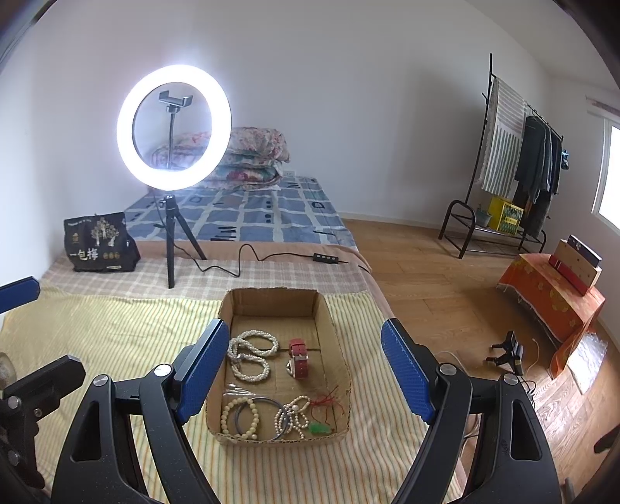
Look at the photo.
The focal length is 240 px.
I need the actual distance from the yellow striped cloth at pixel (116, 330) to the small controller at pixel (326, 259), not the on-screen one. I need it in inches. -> About 21.0 in.
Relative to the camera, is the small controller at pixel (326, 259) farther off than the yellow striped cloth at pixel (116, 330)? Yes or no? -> Yes.
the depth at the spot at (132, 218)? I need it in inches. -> About 31.2 in.
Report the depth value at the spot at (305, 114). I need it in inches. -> About 56.1 in.
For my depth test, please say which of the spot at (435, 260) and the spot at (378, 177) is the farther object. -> The spot at (378, 177).
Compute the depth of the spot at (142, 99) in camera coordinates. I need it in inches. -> About 12.0 in.
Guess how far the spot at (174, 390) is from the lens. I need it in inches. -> About 2.5 in.
